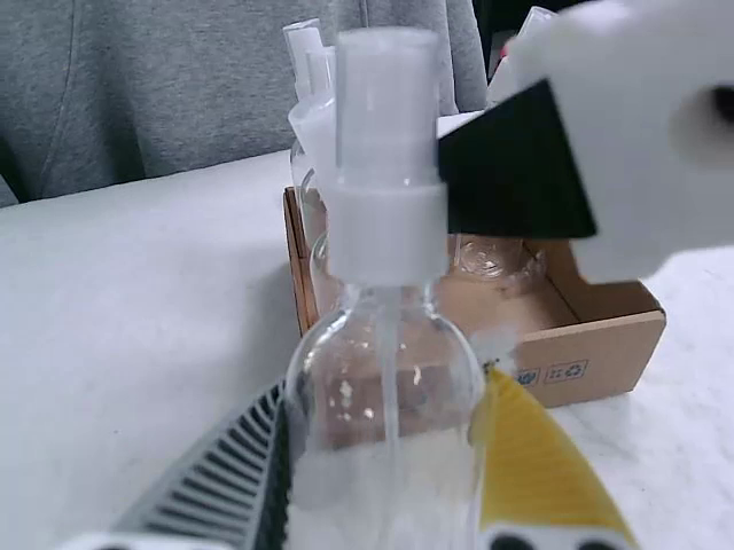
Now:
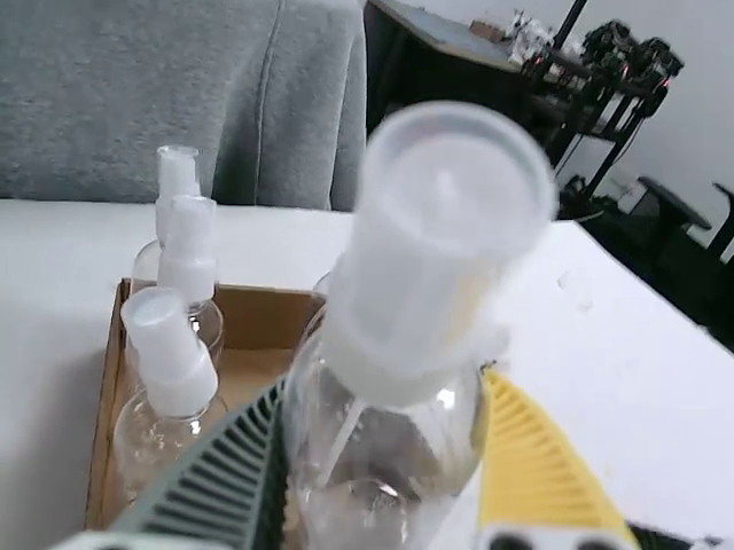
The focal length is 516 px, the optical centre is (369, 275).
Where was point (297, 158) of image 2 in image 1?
hidden
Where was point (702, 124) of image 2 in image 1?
out of view
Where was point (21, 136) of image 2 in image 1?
[176, 116]
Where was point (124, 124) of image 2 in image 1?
[253, 77]
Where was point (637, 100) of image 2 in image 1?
out of view
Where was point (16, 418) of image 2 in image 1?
[230, 324]
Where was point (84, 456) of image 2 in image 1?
[291, 342]
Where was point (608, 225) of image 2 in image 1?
out of view
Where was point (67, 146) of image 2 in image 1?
[213, 113]
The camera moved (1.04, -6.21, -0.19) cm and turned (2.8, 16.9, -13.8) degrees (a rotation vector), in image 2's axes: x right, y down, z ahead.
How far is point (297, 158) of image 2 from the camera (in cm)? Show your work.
In image 1: hidden, so can't triangulate
Depth by eye ~ 50.0 cm
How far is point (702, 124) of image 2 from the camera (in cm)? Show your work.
In image 1: out of view, so can't triangulate
Depth by eye ~ 181.0 cm
